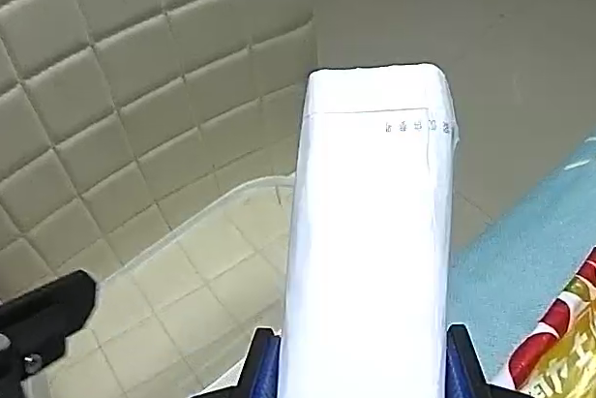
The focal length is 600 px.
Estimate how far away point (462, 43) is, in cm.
152.9
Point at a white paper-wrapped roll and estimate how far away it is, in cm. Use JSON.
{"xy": [361, 356], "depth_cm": 10.7}
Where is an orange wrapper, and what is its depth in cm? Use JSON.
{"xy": [587, 356], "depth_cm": 18.3}
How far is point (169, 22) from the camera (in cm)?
44.6
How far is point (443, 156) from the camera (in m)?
0.124
